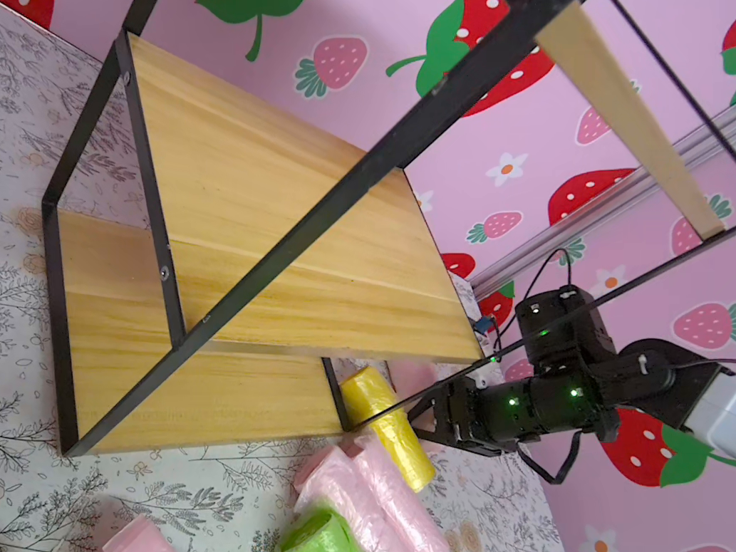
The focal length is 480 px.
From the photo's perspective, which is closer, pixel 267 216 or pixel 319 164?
pixel 267 216

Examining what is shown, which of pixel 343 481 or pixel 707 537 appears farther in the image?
pixel 707 537

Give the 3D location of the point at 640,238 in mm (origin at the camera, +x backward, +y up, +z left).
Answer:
(-879, 49, -434)

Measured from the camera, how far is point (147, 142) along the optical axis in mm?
246

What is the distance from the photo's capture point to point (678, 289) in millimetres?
813

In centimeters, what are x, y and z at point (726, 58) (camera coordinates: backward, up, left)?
(-76.5, 26.6, -46.7)

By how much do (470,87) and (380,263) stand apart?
0.23m

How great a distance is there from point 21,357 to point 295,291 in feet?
0.68

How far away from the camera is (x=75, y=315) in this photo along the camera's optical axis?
1.080 ft

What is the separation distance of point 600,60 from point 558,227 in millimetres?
831

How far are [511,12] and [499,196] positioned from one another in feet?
2.50

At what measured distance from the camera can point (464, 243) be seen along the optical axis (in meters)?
0.94

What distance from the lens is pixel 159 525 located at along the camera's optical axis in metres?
0.31

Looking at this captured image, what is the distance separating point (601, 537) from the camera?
76.0 centimetres

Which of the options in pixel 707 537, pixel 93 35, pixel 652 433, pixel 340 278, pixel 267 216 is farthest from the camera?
pixel 652 433

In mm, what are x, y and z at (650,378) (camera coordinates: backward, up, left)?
(-426, -81, -223)

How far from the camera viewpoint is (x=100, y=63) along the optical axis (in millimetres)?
513

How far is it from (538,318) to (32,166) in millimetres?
482

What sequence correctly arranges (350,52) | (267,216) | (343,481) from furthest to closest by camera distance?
1. (350,52)
2. (343,481)
3. (267,216)

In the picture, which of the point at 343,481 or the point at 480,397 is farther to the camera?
the point at 480,397

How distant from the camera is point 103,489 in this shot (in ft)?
0.96

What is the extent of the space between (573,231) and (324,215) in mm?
847

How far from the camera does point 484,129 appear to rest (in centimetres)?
76.0
